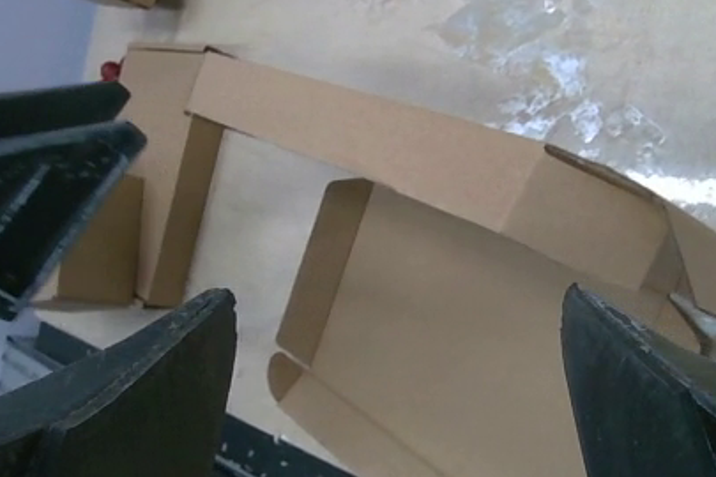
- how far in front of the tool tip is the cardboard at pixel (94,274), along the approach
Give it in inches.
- approximately 8.3 inches
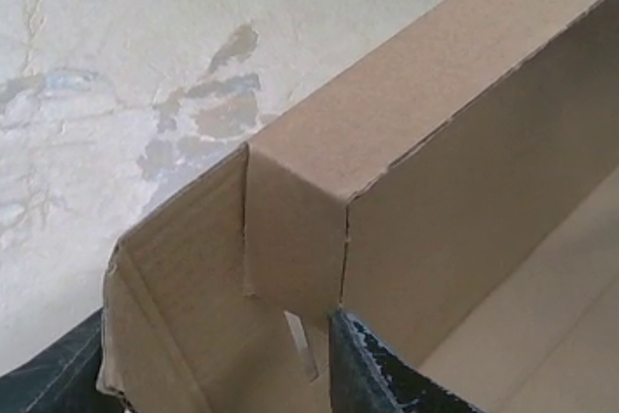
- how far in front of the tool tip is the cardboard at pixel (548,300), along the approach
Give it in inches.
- approximately 2.7 inches
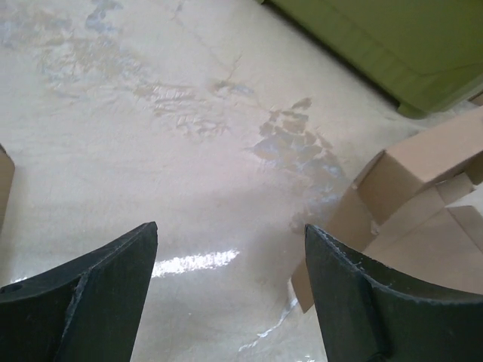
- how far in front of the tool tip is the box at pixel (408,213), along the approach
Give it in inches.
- approximately 4.3 inches
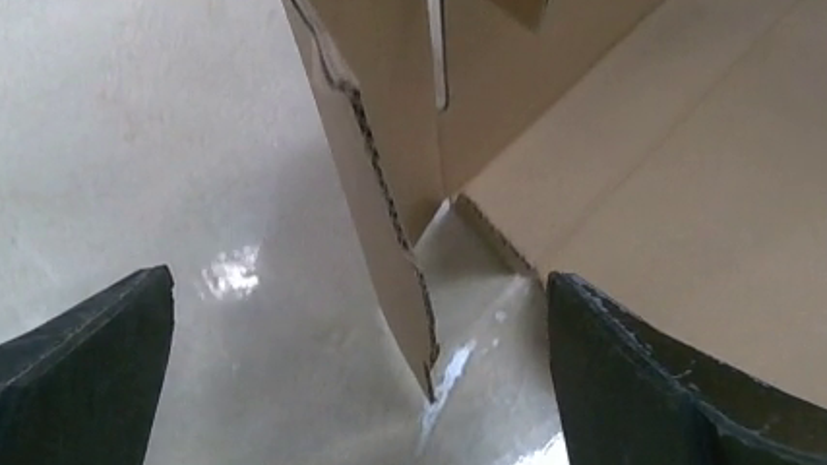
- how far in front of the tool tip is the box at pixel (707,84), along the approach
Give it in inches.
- approximately 3.5 inches
